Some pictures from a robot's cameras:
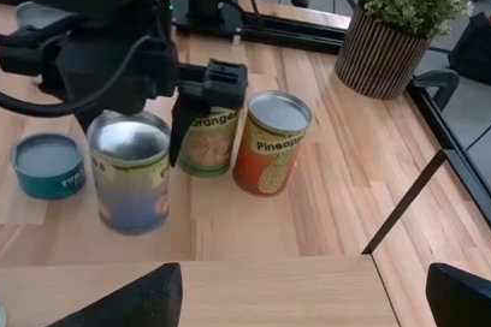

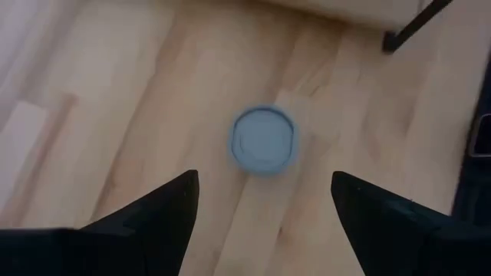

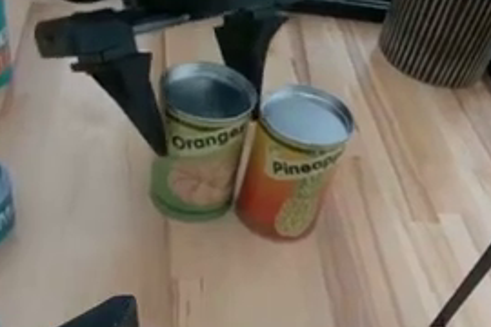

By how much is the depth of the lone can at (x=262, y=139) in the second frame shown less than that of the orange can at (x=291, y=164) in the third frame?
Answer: 177 millimetres
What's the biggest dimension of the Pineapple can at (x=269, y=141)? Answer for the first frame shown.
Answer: 118 millimetres
